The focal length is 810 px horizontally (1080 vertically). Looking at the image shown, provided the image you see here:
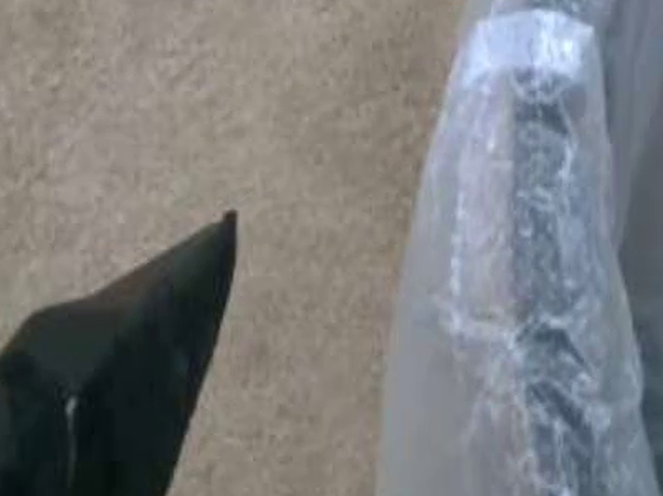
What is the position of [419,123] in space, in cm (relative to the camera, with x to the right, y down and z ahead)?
(4.4, -4.6, 39.3)

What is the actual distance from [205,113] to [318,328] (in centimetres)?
10.5

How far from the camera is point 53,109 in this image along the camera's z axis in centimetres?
43.4

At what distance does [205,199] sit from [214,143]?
0.023 meters

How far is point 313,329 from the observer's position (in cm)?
37.5

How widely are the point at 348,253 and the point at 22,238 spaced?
15.8 centimetres

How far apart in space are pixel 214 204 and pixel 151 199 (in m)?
0.031

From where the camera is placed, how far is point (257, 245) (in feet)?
1.288

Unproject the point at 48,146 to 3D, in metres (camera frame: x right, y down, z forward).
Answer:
(-0.136, -0.038, 0.429)

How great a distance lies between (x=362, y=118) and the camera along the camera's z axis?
15.78 inches

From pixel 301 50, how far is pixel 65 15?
0.416 ft

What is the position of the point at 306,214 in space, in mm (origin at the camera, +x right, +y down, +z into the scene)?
(-10, -12, 392)

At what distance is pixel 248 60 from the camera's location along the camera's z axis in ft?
1.387

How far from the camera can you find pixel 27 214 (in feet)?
1.379

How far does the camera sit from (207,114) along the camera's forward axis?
1.373 ft

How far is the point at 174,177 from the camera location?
412mm

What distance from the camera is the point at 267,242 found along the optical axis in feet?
1.286
